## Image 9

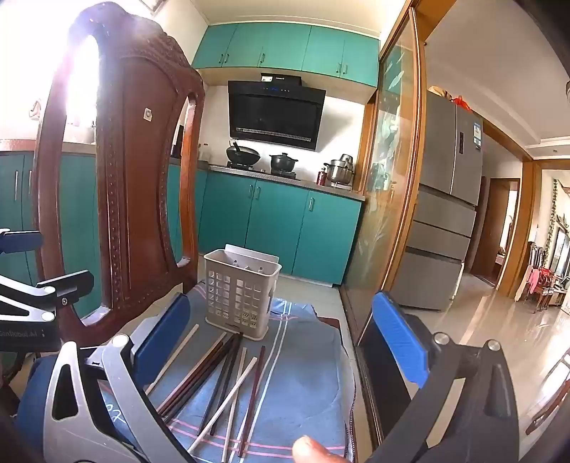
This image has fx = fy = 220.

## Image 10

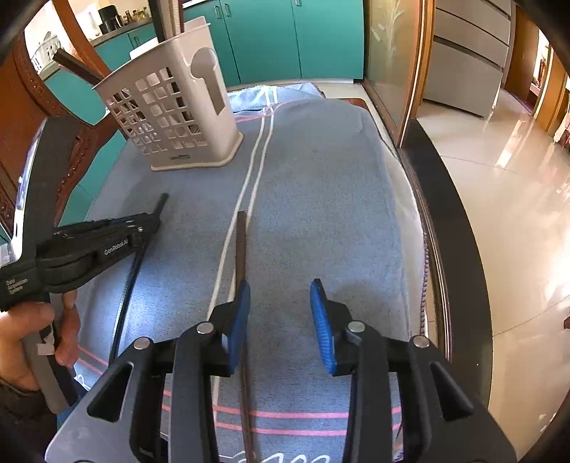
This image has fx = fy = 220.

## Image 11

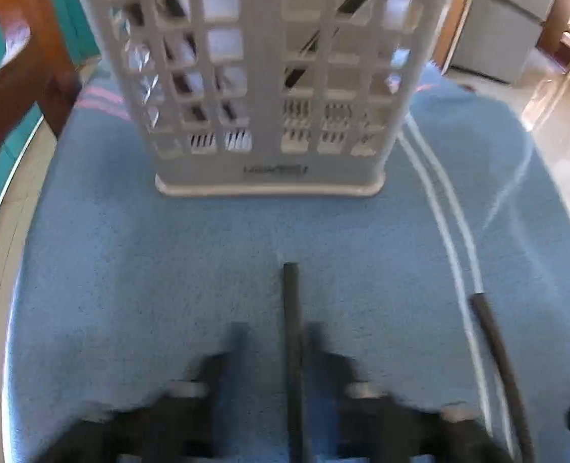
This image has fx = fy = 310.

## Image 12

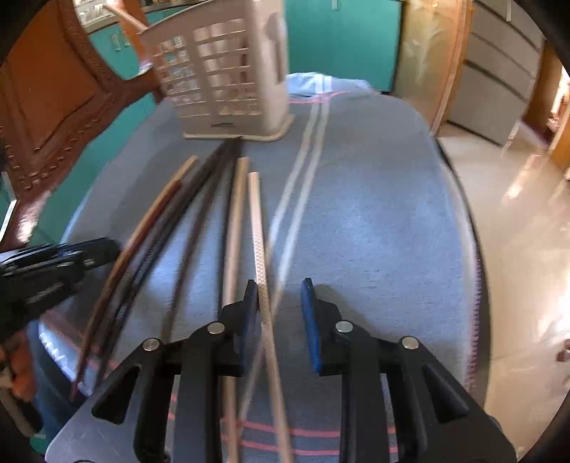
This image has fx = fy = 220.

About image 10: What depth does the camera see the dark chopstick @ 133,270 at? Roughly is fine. ~0.2m.
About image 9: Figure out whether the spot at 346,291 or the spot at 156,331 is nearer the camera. The spot at 156,331.
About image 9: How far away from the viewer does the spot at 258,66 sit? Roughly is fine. ~1.6m.
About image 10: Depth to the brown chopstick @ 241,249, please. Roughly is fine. ~0.2m.
